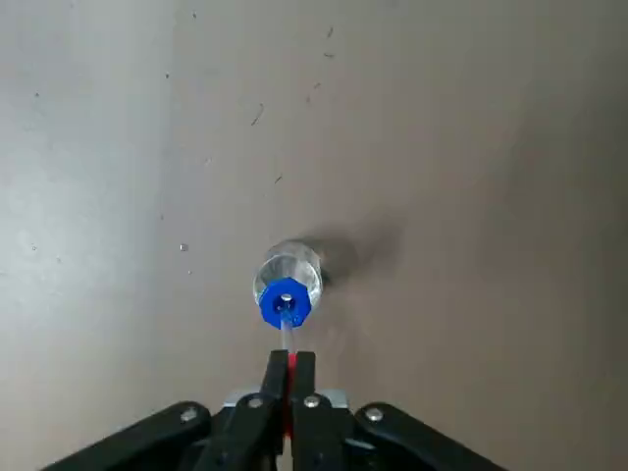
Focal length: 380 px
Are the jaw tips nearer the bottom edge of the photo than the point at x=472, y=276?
yes
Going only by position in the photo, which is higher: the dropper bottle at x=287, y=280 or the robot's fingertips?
the dropper bottle at x=287, y=280
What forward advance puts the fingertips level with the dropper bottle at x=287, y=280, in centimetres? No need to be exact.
11
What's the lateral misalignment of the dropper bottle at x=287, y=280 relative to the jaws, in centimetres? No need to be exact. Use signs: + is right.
-1
